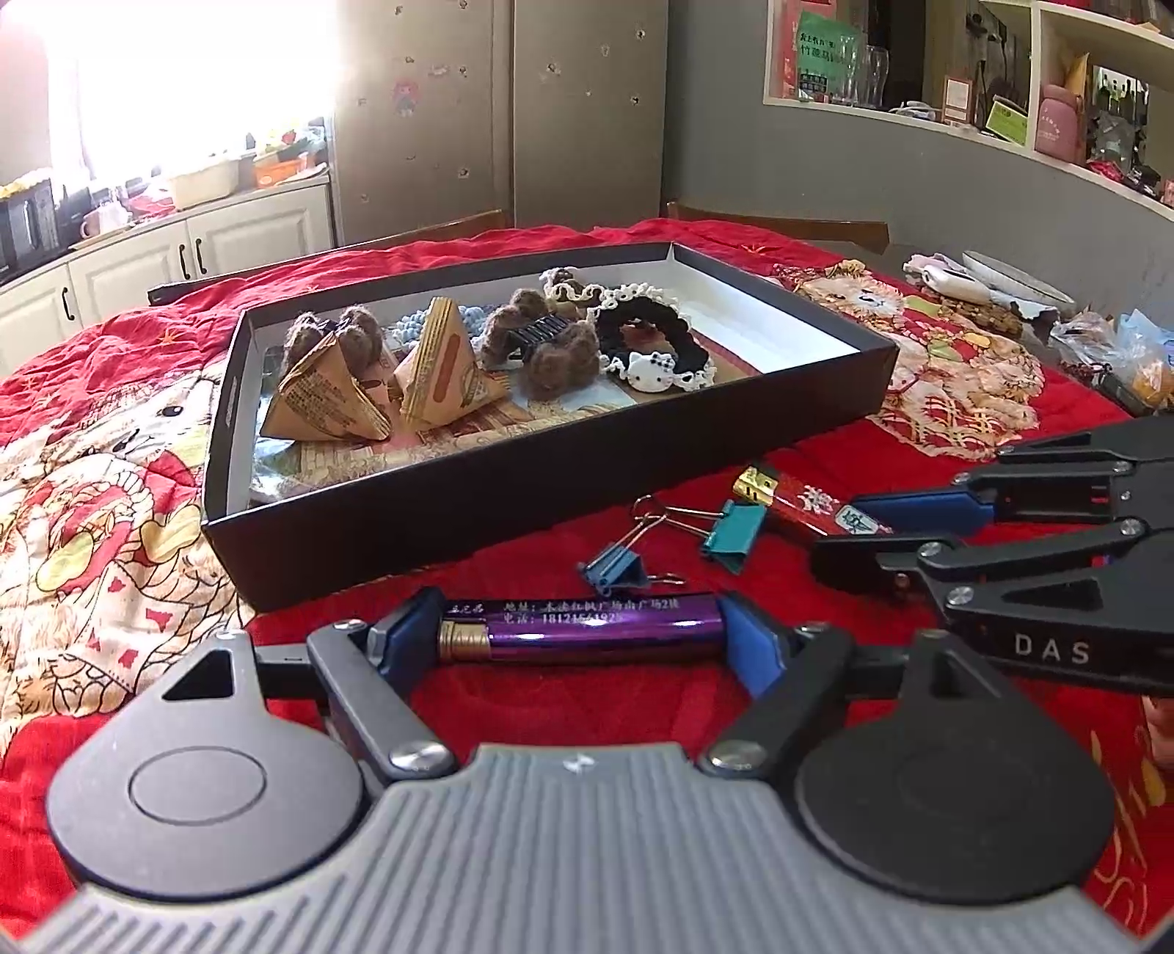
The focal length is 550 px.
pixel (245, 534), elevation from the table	34 mm
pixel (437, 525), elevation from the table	16 mm
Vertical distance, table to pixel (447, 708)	0 mm
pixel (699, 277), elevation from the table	18 mm
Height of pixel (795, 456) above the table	0 mm
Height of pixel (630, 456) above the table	20 mm
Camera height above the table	136 mm
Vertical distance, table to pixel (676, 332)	19 mm
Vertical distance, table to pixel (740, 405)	30 mm
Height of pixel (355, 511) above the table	30 mm
